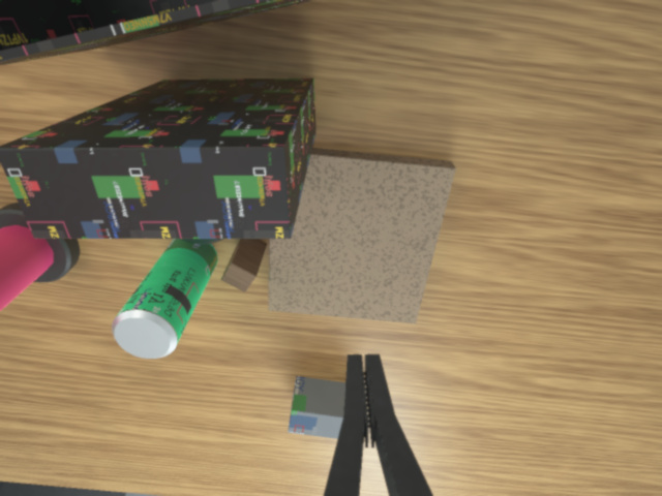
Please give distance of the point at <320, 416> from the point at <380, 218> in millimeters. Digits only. 264
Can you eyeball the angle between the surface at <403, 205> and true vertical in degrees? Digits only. 90
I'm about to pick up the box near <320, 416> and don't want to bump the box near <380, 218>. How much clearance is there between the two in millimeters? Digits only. 124
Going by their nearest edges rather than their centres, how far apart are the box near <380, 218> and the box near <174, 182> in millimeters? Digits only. 10
